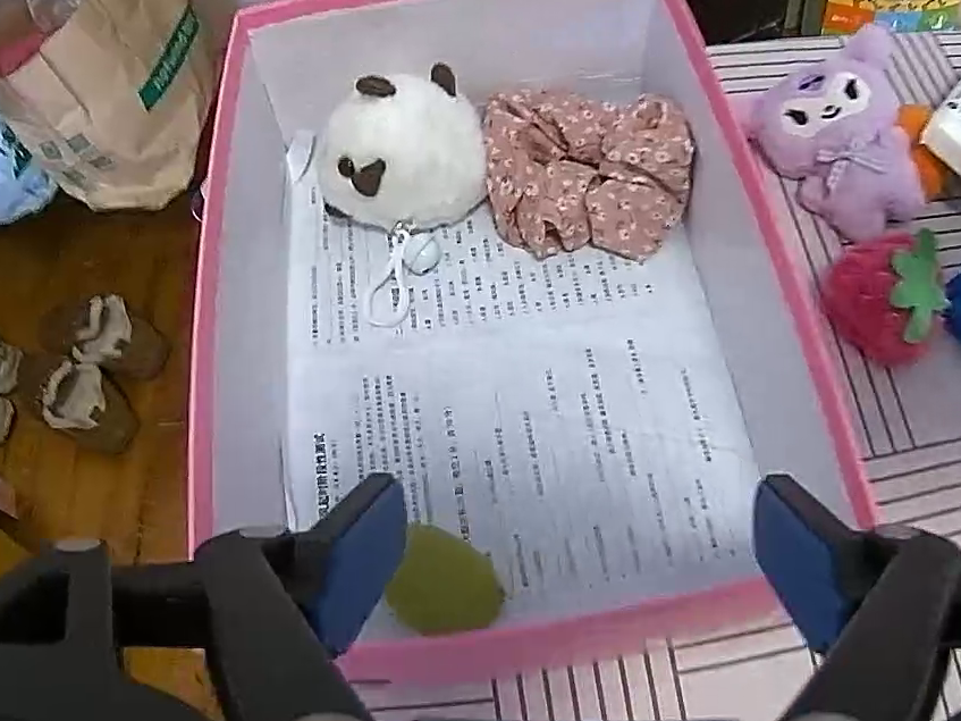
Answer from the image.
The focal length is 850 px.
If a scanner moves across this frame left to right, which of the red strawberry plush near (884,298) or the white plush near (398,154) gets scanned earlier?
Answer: the white plush
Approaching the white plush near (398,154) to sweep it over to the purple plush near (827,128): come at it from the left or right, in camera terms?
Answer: left
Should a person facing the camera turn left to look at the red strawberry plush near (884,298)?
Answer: yes
